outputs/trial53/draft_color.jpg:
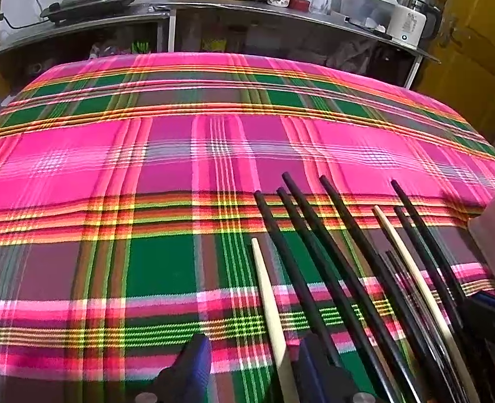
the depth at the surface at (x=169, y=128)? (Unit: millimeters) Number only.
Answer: 240
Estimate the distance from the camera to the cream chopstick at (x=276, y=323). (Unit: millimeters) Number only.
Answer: 128
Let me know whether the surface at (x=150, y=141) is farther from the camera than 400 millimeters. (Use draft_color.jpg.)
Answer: Nope.
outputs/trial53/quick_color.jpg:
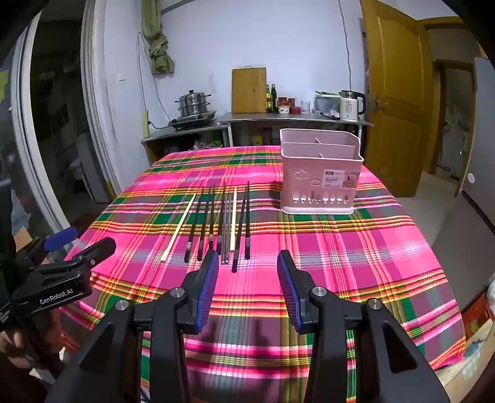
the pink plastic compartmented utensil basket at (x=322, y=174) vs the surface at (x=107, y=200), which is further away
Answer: surface at (x=107, y=200)
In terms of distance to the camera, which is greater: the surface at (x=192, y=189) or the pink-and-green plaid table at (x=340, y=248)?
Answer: surface at (x=192, y=189)
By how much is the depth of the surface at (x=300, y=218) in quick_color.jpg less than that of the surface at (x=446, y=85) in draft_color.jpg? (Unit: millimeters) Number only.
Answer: 913
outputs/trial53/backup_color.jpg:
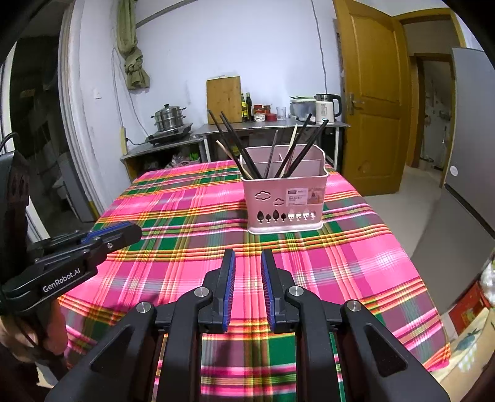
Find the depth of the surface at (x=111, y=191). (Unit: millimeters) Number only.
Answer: 1245
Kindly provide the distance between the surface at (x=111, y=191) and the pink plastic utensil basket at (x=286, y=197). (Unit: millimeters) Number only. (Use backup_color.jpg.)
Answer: 1474
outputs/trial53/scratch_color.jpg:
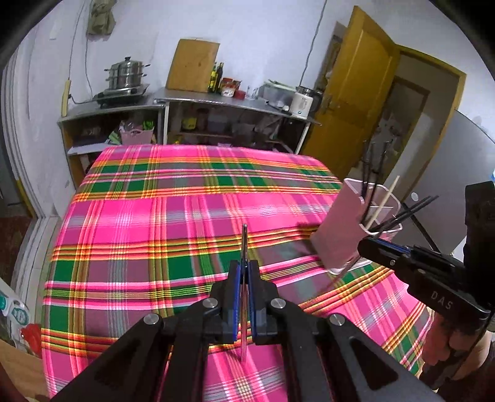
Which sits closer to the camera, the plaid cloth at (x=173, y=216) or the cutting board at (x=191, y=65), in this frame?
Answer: plaid cloth
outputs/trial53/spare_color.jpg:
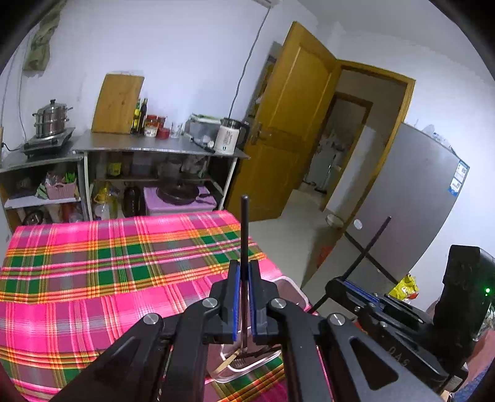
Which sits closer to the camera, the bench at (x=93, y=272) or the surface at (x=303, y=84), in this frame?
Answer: bench at (x=93, y=272)
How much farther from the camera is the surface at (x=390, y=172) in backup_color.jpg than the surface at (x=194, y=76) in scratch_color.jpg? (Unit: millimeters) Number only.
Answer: 432
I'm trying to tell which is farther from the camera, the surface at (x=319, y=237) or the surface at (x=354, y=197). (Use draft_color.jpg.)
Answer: surface at (x=354, y=197)
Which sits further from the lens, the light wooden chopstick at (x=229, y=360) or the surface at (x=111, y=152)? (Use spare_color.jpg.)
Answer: surface at (x=111, y=152)
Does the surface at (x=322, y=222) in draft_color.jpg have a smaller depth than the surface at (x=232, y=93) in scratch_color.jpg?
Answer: Yep.
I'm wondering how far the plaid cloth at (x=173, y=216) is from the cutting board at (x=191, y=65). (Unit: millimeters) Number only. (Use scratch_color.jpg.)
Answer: 1363
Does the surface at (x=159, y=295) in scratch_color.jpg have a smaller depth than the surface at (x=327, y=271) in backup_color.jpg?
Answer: Yep.
